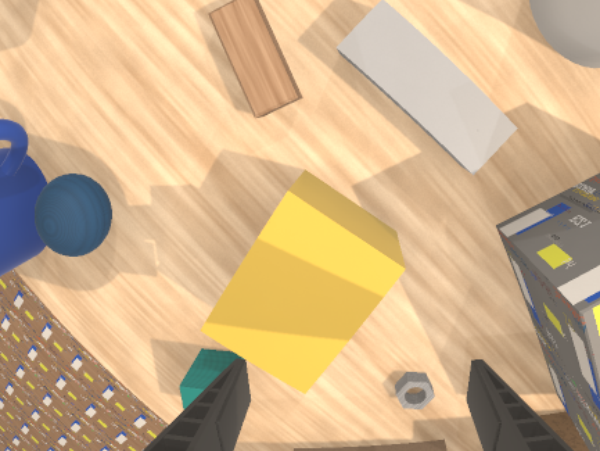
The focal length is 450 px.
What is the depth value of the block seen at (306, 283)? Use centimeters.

Estimated at 17.7 cm.

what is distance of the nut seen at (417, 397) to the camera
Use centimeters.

It's 23.8 cm away.

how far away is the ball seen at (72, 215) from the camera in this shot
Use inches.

Roughly 7.8 in.

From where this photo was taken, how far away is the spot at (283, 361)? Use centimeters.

Roughly 18.8 cm from the viewpoint.

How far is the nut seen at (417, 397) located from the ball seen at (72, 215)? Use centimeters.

The distance is about 20.7 cm.

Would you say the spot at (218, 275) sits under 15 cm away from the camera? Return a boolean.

False

